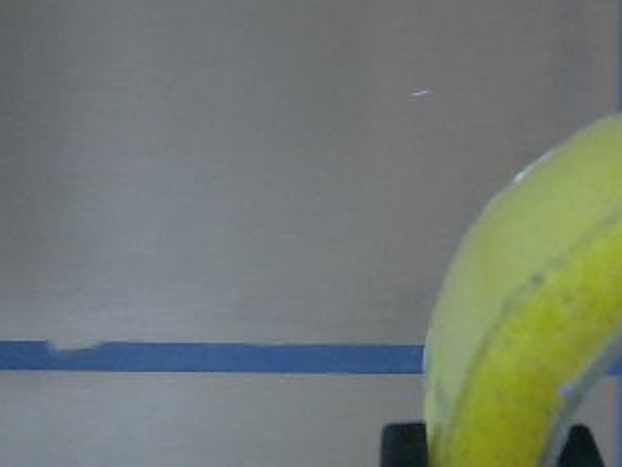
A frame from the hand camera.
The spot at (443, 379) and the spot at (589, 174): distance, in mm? About 41 millimetres
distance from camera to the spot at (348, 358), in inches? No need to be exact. About 13 inches
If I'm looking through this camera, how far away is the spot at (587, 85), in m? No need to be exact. About 0.29 metres
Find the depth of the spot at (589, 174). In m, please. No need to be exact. About 0.15 metres
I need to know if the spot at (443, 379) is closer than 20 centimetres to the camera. Yes
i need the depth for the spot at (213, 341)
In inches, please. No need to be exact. About 13 inches
